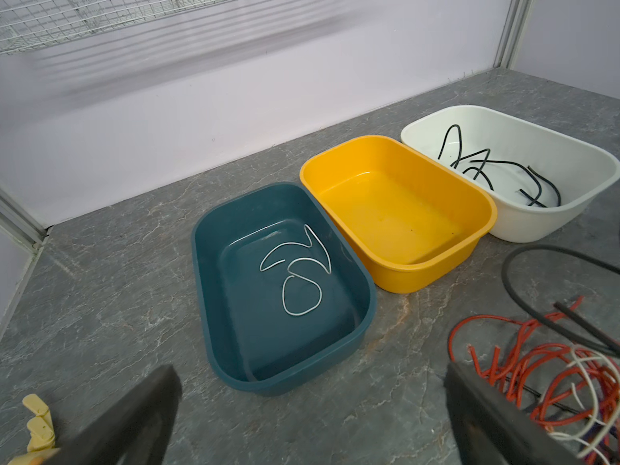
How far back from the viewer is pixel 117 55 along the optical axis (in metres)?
0.449

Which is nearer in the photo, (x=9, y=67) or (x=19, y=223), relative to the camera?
(x=9, y=67)

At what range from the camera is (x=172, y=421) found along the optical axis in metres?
0.092

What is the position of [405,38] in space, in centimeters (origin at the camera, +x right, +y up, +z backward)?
(22.0, 41.9, -61.9)

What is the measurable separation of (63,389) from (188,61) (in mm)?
504

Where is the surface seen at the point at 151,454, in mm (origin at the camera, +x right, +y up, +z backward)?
(-48, -63, -82)

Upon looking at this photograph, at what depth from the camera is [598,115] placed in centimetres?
50.2

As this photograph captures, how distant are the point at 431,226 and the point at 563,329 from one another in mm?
166

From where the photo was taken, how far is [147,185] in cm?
58.2

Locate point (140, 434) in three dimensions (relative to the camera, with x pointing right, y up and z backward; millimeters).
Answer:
(-49, -54, -77)

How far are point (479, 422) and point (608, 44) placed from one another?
0.837m

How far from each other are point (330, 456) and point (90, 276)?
1.390ft

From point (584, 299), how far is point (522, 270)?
0.056 m

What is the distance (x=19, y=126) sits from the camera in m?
0.452

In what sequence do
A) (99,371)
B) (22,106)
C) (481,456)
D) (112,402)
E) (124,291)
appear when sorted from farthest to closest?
(22,106) → (124,291) → (99,371) → (112,402) → (481,456)

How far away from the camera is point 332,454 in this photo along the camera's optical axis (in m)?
0.233

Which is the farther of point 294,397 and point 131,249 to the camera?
point 131,249

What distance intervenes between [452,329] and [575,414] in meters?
0.101

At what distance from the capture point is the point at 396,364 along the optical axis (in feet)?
0.891

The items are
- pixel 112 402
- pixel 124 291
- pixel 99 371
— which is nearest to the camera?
pixel 112 402

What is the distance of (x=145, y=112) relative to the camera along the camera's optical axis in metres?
0.509

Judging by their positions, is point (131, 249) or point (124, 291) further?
point (131, 249)

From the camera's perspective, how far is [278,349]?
0.962 ft
